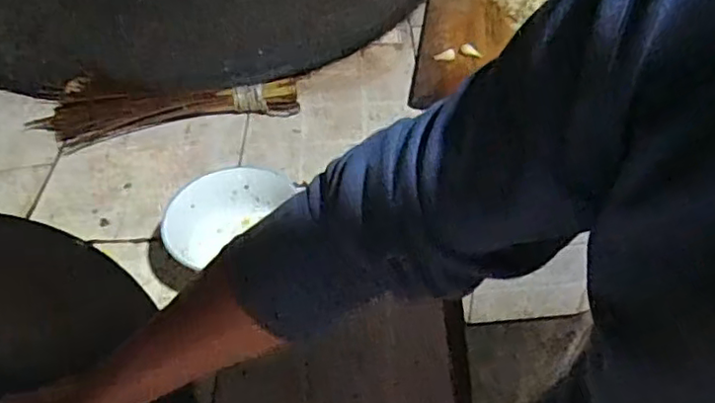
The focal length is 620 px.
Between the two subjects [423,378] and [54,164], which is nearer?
[423,378]

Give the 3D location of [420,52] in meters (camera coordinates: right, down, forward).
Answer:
(0.098, -0.233, 0.966)

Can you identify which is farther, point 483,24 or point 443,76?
point 483,24

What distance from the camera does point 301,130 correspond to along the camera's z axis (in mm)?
853

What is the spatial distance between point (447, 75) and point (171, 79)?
0.429 m

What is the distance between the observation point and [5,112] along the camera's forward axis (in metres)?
0.906

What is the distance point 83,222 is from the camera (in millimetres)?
744

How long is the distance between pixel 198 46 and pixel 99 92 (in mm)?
162

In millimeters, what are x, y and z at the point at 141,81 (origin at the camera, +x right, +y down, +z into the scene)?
(-339, -188, 967)

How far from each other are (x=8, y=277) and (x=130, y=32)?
396mm

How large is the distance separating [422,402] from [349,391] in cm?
6.8

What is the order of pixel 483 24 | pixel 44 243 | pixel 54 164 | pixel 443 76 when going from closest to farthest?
pixel 44 243 < pixel 54 164 < pixel 443 76 < pixel 483 24

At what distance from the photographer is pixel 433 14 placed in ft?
3.408

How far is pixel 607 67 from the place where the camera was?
0.731 ft

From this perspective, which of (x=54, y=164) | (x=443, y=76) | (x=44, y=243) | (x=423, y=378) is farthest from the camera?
(x=443, y=76)

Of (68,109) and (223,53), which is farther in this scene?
(223,53)

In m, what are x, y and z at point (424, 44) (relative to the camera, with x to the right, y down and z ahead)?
(0.107, -0.250, 0.984)

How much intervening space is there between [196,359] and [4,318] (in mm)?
452

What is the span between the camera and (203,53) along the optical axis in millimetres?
956

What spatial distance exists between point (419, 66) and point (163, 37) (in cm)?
38.9

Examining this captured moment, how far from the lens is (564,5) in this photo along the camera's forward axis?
0.243 meters

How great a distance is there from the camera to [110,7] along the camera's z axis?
89.9 cm

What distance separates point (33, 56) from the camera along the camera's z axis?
3.082 feet
